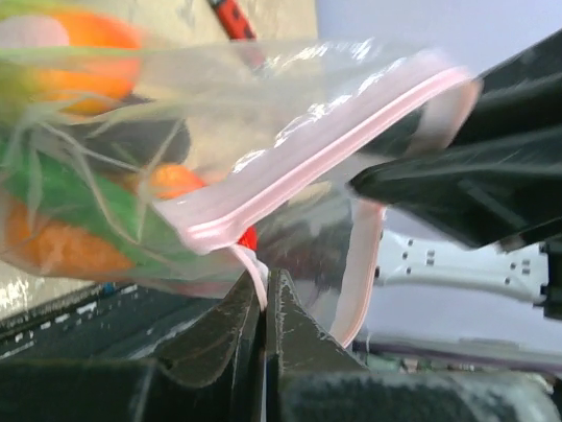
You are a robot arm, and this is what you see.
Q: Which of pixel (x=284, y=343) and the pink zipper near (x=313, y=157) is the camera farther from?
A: the pink zipper near (x=313, y=157)
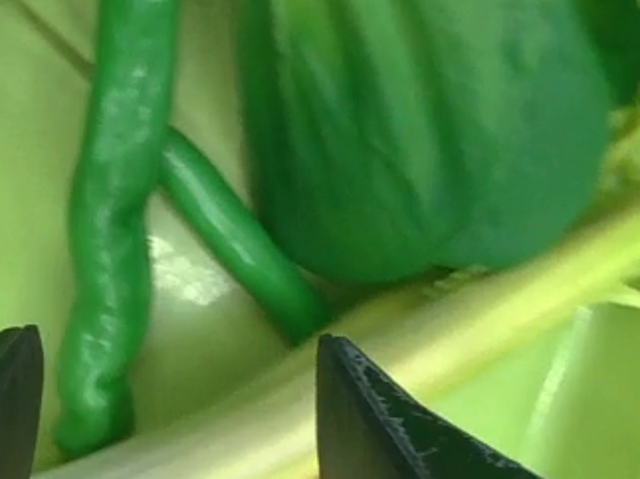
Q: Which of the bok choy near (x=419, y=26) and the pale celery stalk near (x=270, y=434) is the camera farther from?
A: the pale celery stalk
